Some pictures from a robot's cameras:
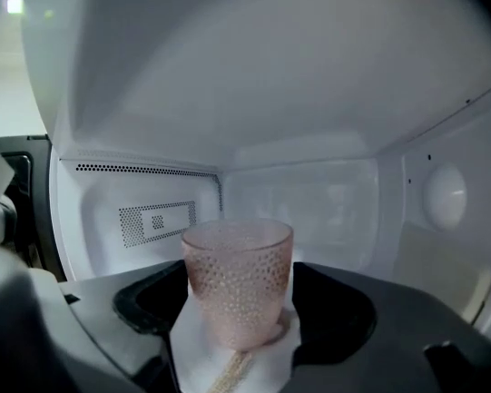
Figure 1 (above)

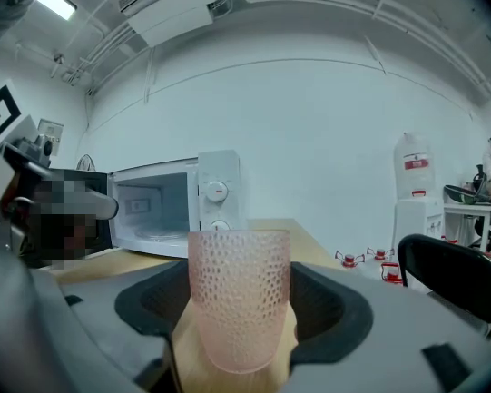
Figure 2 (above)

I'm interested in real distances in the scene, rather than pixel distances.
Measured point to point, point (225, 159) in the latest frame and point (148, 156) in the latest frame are 123.3 cm apart.
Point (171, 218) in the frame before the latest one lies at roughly 21.3 cm from the camera.
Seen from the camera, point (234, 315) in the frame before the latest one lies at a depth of 6.2 cm.
